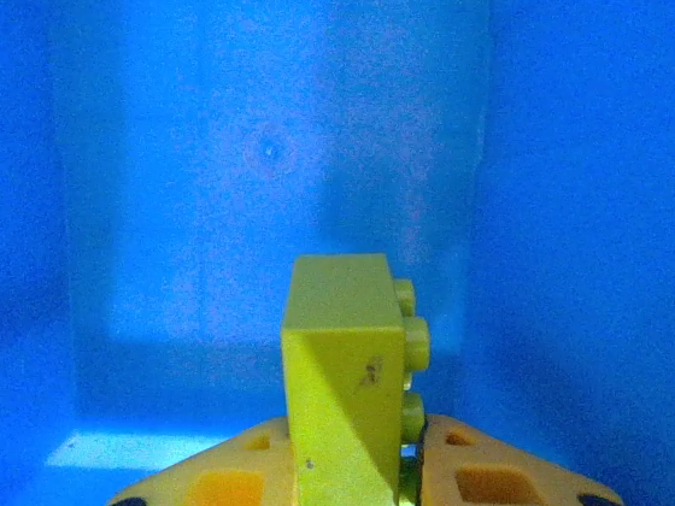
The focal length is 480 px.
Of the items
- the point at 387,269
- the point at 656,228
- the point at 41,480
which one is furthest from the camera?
the point at 41,480

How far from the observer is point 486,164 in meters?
0.135

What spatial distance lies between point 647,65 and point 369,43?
85 mm

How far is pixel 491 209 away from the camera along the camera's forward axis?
12.8cm

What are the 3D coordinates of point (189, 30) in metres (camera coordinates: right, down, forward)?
(-0.042, -0.064, 0.138)

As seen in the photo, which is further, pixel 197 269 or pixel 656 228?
pixel 197 269

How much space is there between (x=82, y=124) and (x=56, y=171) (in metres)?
0.016

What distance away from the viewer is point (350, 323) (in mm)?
67

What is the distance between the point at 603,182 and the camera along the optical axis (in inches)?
3.03

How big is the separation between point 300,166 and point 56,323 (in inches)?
3.46

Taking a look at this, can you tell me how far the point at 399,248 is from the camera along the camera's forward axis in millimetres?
144

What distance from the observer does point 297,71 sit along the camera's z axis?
5.46 inches

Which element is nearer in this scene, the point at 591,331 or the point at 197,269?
the point at 591,331

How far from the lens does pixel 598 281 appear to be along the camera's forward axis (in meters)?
0.076

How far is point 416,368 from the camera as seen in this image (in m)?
0.074

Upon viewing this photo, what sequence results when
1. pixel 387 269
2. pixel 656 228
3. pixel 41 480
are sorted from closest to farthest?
1. pixel 656 228
2. pixel 387 269
3. pixel 41 480

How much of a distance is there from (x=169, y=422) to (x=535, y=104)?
14.2 cm

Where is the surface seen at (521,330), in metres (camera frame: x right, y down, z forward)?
(0.042, 0.018, 0.105)

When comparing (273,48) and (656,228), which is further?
(273,48)

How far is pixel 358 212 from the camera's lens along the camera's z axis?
143mm

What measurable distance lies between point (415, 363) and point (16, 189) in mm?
118

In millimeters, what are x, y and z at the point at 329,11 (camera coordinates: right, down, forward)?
(-2, -69, 136)
